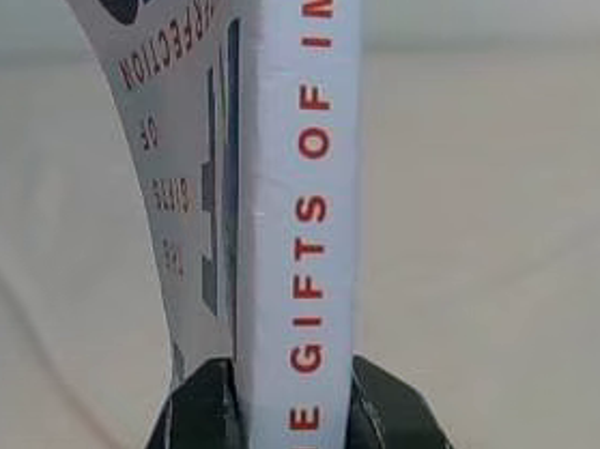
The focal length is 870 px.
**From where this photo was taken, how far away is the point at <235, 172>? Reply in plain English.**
From where the picture was taken, the point at <235, 172> is about 4 inches away.

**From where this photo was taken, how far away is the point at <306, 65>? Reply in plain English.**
From where the picture was taken, the point at <306, 65> is about 4 inches away.

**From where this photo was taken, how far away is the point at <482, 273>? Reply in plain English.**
From where the picture was taken, the point at <482, 273> is about 27 inches away.

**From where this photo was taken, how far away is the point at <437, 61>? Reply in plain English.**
From where the picture was taken, the point at <437, 61> is about 38 inches away.

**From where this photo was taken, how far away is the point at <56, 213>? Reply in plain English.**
From where the picture was taken, the point at <56, 213> is about 31 inches away.

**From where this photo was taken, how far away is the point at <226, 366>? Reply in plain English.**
From where the picture was taken, the point at <226, 366> is about 4 inches away.

